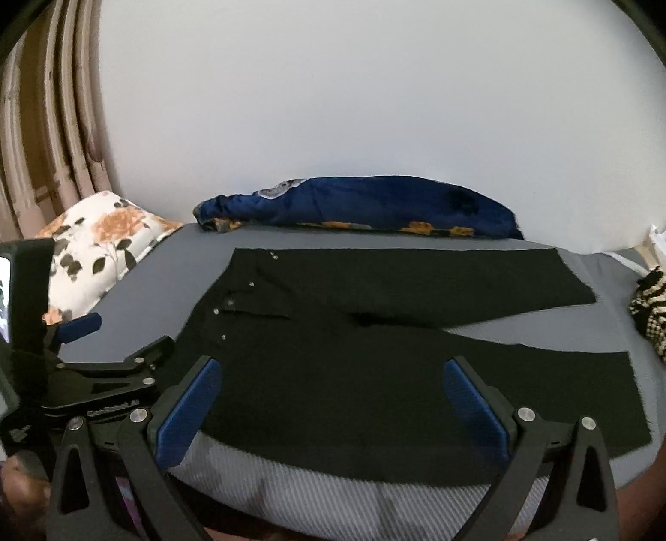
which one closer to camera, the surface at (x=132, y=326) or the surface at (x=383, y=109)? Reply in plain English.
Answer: It's the surface at (x=132, y=326).
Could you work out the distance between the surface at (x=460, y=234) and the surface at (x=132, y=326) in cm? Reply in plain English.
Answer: Approximately 72 cm.
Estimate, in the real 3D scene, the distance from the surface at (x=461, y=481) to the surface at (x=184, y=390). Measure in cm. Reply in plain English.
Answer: I'd say 27 cm.
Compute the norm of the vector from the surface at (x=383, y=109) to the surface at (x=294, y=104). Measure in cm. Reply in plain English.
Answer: About 22 cm.
